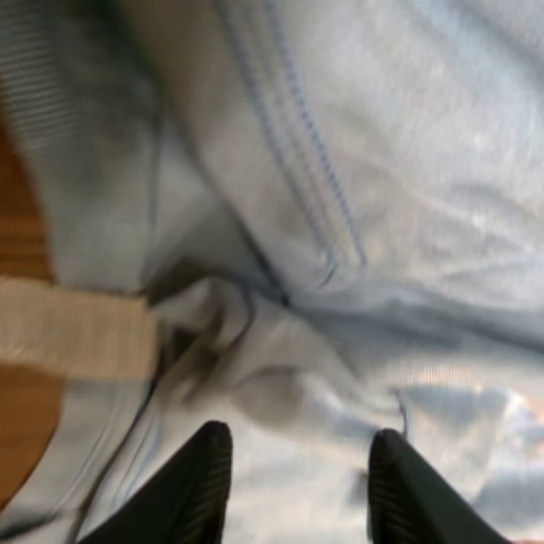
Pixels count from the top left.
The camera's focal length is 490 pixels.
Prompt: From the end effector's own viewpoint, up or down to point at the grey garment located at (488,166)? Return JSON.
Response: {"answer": "up"}

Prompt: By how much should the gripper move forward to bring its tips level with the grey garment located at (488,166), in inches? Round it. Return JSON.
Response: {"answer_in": 2}

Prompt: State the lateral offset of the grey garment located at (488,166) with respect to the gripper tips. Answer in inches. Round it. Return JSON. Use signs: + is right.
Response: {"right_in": 2}

